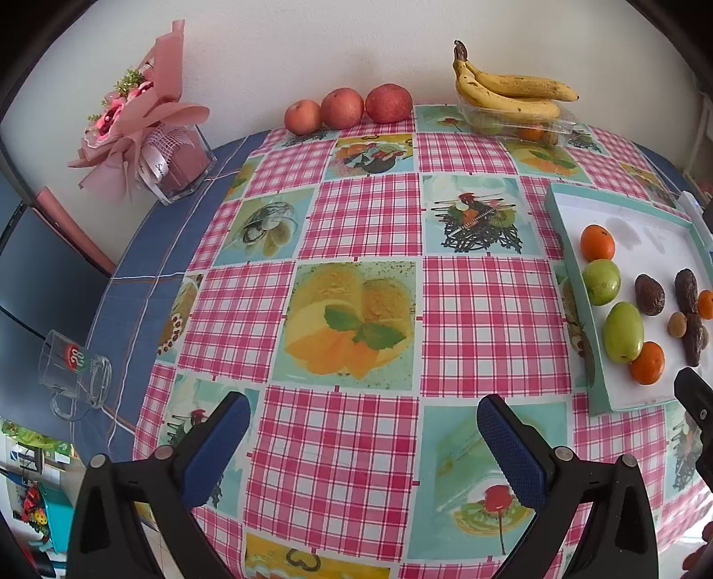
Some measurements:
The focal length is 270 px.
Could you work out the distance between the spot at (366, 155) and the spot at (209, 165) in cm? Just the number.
35.0
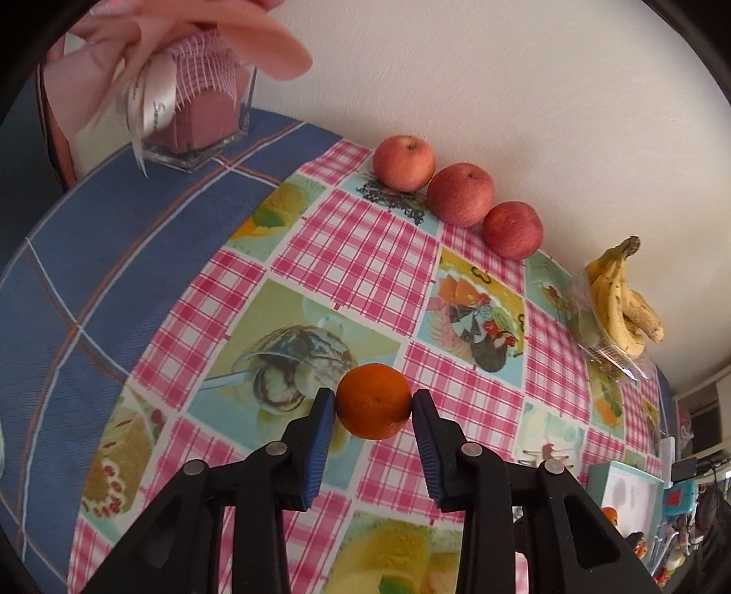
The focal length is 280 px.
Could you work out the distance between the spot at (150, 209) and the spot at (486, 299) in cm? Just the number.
34.2
